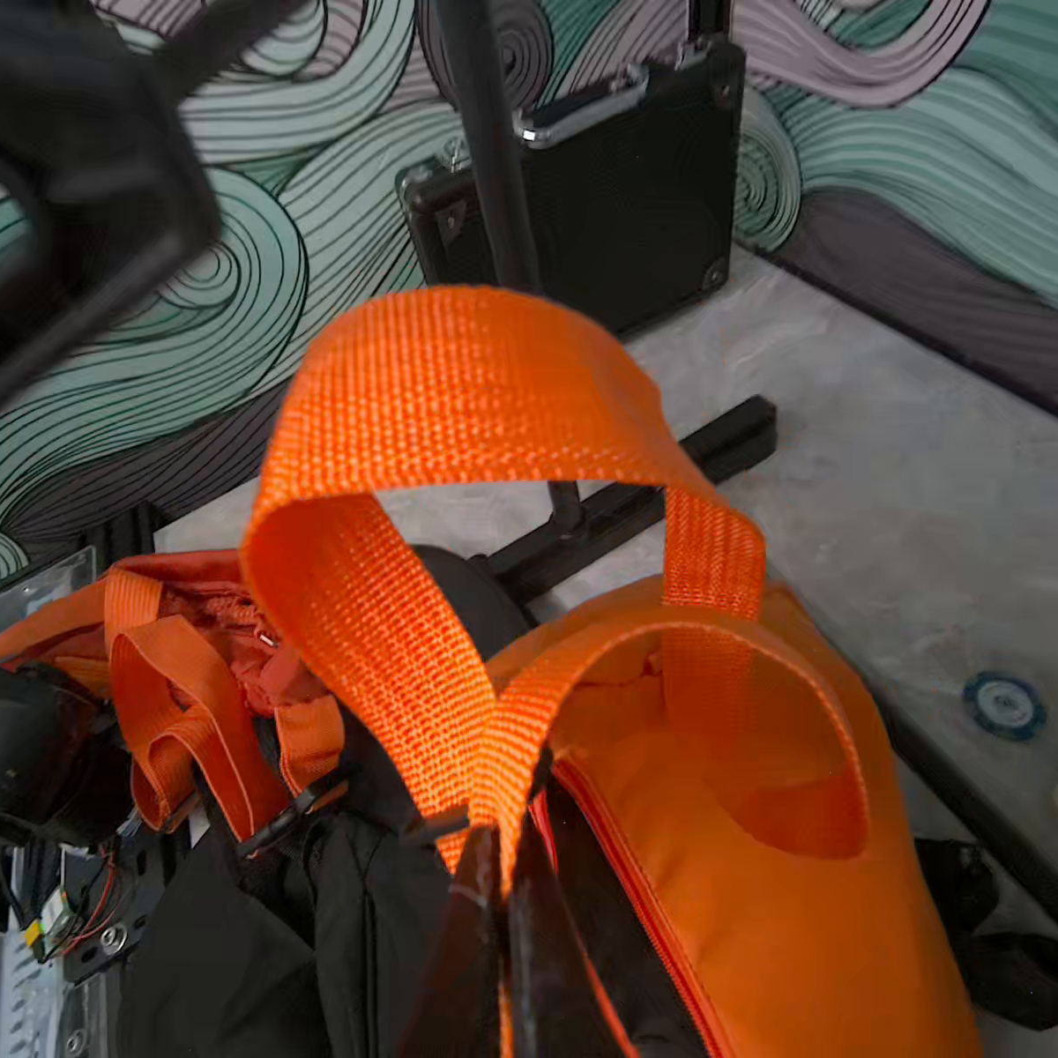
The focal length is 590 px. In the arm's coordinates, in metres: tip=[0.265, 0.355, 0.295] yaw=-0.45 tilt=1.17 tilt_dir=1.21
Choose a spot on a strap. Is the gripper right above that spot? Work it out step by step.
Strap: at (455, 383)
Where the gripper would land: (494, 860)
Error right in the image: about 0.004 m
Error up in the image: about 0.045 m
Image right, in the arm's axes = (cos(yaw), sin(yaw)) = (cos(-0.45), sin(-0.45)) = (0.900, -0.435)
Image up, in the arm's axes = (-sin(yaw), cos(yaw)) = (0.435, 0.900)
Move = error right * image right + error up * image up = 0.004 * (0.900, -0.435) + 0.045 * (0.435, 0.900) = (0.023, 0.039) m
Target = tip + move = (0.265, 0.355) + (0.023, 0.039) = (0.288, 0.394) m
Distance to move = sqrt(0.023^2 + 0.039^2) = 0.045 m
Lined up (within 0.02 m)? 0.045 >= 0.02, so no
